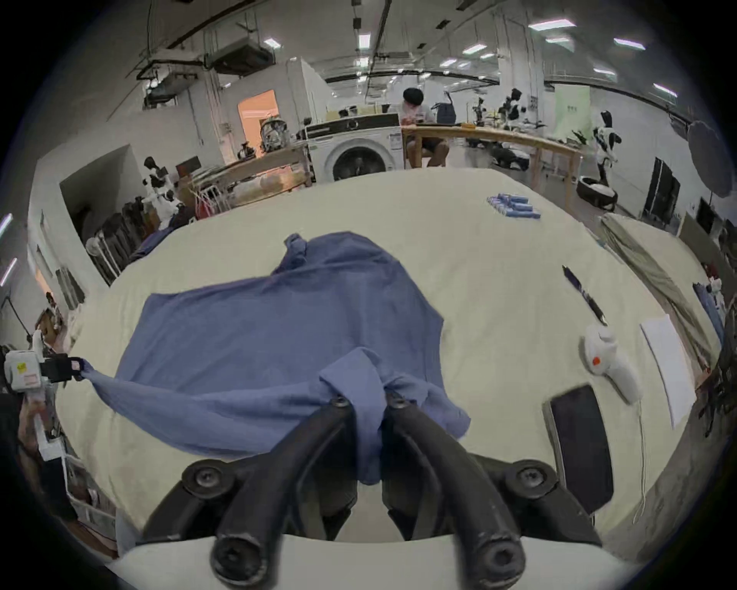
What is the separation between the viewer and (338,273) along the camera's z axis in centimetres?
35.8

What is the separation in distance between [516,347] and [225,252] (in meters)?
0.69

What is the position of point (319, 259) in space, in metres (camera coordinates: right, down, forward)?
(-0.087, -0.063, 0.375)

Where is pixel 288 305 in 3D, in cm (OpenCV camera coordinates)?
(-13.1, 1.7, 34.1)

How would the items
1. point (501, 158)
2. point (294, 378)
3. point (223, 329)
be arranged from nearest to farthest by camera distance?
point (294, 378) < point (223, 329) < point (501, 158)

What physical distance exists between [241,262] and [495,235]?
23.21 inches

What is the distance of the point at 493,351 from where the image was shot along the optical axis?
0.775 ft

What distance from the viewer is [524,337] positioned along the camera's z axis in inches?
9.43

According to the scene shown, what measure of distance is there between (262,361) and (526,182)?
3915mm

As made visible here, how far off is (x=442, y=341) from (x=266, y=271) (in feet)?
1.20

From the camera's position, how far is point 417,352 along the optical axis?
0.820ft

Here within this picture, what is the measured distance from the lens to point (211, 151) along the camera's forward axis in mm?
3976

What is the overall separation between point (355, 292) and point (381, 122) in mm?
1291

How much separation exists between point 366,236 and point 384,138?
109.1cm

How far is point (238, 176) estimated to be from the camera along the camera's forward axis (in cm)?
130.4

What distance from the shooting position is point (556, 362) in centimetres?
20.3

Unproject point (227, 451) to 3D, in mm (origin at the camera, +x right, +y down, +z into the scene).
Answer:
(-123, 137, 131)

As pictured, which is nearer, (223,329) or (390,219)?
(223,329)

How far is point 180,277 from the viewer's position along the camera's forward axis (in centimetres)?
48.3

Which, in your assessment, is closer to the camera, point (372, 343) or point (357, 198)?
point (372, 343)

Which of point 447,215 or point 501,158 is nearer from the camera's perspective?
point 447,215

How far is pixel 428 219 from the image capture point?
0.49 metres

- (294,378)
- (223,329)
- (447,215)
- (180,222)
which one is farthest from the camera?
(180,222)
